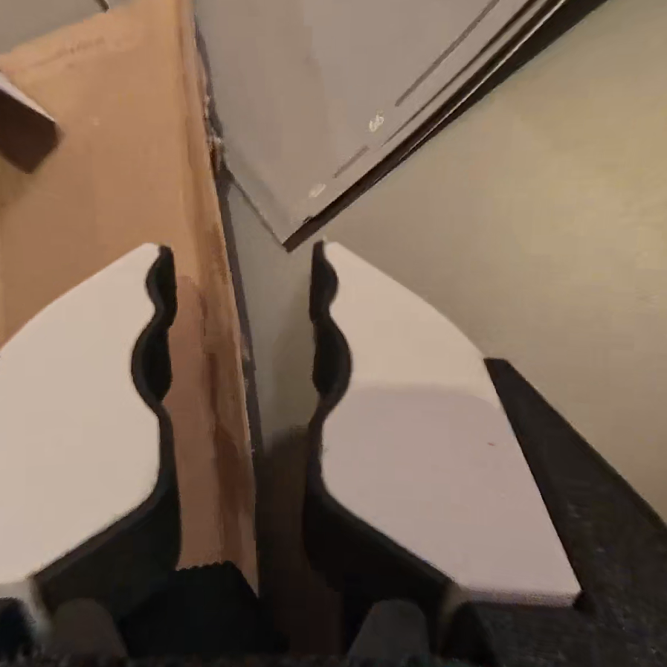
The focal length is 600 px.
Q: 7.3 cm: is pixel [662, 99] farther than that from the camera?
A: yes
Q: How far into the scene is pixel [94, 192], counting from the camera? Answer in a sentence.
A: The depth is 16.0 cm.
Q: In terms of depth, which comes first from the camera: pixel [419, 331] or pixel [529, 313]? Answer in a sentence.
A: Pixel [419, 331] is closest.
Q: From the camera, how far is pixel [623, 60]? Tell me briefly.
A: 13.8 cm.
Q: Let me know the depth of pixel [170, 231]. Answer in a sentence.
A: Pixel [170, 231] sits about 15.2 cm away.
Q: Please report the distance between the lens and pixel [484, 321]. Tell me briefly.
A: Estimated at 14.3 cm.
